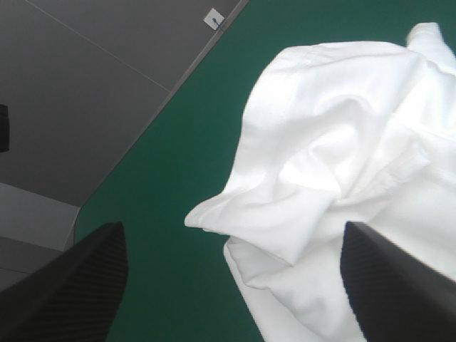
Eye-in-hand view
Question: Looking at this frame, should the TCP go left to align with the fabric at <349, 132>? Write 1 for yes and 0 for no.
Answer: 0

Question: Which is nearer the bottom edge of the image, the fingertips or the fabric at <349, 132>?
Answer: the fingertips

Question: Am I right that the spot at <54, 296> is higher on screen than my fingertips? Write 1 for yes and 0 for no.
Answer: 0

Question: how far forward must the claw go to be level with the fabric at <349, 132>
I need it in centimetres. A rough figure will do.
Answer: 11 cm

